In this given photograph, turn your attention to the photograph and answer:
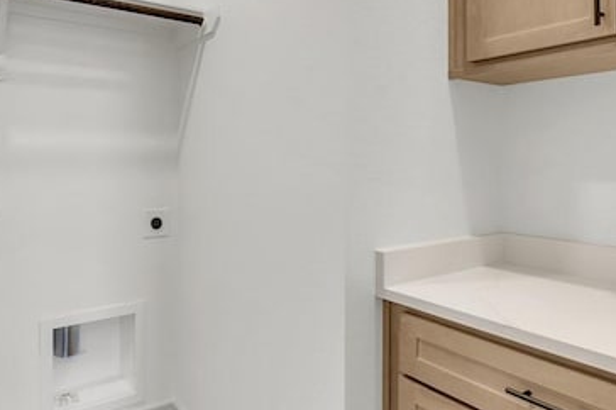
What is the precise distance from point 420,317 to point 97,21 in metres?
1.56

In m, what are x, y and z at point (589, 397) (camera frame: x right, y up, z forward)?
(0.50, -0.35, 0.98)

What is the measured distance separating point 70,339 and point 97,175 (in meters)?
0.71

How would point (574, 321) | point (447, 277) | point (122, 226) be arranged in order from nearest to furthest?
point (574, 321) < point (447, 277) < point (122, 226)

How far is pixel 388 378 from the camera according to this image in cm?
130

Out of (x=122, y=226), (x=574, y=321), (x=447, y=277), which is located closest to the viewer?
(x=574, y=321)

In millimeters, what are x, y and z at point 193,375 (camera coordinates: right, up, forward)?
(-491, -714, 1891)

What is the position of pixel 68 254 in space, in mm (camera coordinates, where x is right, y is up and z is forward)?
(-961, -204, 1676)

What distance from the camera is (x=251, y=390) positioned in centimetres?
158

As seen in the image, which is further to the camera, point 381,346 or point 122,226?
point 122,226

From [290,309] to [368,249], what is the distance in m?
0.32

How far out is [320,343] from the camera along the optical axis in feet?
4.25

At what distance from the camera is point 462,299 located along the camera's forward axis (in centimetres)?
120

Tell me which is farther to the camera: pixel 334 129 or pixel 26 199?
pixel 26 199

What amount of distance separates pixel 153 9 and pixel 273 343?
4.03 feet

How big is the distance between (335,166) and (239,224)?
0.52 meters

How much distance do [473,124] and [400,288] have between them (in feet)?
1.99

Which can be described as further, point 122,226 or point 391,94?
point 122,226

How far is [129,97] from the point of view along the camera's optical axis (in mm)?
1786

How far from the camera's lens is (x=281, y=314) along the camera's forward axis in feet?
4.67

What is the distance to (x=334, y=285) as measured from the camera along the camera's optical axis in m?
1.24

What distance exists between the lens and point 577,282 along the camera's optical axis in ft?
4.74

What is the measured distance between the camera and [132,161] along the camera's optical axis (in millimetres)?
1824
